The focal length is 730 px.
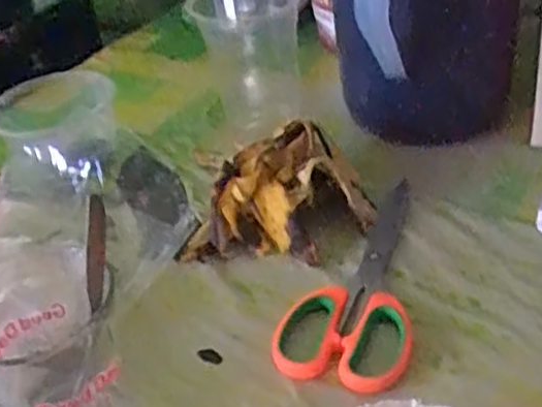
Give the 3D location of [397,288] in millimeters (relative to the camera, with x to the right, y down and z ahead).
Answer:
(79, 53, 454)

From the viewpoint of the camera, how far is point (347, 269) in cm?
47.3

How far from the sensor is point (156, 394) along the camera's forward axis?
0.419 meters

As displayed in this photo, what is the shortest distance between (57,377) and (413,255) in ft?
0.786

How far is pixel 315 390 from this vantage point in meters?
0.403

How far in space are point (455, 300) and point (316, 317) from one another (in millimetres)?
87

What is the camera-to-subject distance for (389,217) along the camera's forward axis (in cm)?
52.5

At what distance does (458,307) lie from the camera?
0.441 m

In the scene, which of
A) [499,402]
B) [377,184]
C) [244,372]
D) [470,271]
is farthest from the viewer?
[377,184]

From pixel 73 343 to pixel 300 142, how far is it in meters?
0.249

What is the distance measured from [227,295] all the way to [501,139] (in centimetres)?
26.5

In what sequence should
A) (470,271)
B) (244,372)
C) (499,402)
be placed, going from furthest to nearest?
1. (470,271)
2. (244,372)
3. (499,402)

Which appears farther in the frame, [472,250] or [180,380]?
[472,250]

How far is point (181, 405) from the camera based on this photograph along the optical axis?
0.411 m

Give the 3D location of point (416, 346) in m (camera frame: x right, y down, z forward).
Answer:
(0.082, 0.081, 0.412)

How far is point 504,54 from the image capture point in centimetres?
57.3

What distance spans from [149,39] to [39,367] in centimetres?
56.3

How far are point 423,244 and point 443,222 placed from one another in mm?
33

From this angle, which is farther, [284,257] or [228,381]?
[284,257]

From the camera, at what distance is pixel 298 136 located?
54.5 centimetres

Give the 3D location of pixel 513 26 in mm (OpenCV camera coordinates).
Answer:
(189, -138, 565)

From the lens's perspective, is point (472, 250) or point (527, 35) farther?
point (527, 35)

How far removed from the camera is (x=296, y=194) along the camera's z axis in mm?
507
